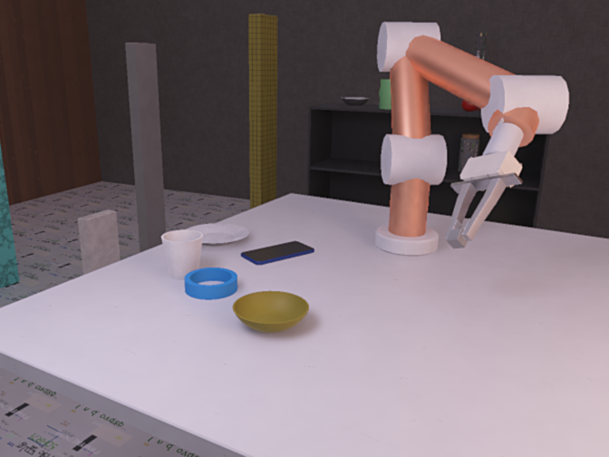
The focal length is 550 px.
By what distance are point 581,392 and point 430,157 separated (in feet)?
1.877

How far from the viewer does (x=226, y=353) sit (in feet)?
2.552

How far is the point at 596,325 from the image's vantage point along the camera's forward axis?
891 millimetres

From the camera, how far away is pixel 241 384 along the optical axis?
70.5 cm

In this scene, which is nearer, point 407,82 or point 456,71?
point 456,71

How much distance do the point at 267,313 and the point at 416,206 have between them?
45.9 cm

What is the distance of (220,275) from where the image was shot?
102.5 centimetres

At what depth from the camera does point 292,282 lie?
40.71 inches

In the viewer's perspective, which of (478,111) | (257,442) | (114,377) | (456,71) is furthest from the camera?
(478,111)

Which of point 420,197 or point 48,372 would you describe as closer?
point 48,372

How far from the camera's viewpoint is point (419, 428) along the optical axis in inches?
24.78

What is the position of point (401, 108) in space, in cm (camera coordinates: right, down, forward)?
(20.8, -25.9, 118.3)

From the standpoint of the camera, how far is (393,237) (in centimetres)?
120.3

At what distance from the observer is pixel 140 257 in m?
1.142

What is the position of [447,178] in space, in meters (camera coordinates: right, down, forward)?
(0.543, -0.192, 2.098)

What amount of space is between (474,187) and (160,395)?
24.99 inches

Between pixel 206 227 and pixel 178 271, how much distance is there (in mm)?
306
